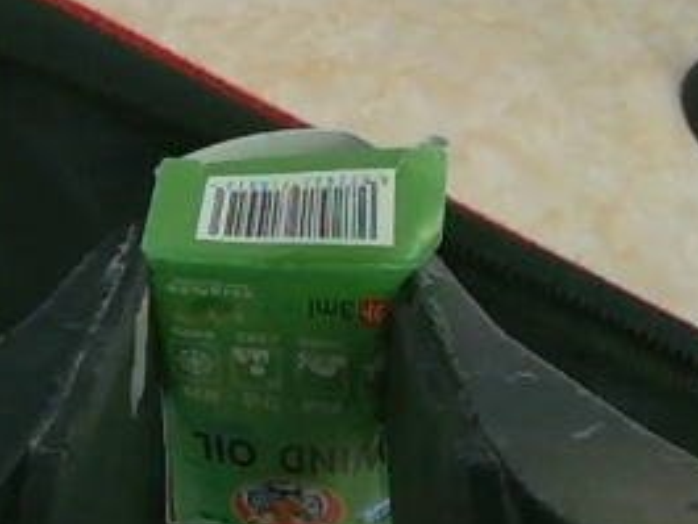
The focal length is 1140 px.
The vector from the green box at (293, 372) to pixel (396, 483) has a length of 2 cm.
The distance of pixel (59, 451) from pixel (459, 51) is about 59 cm.
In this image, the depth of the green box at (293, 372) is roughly 13 cm.
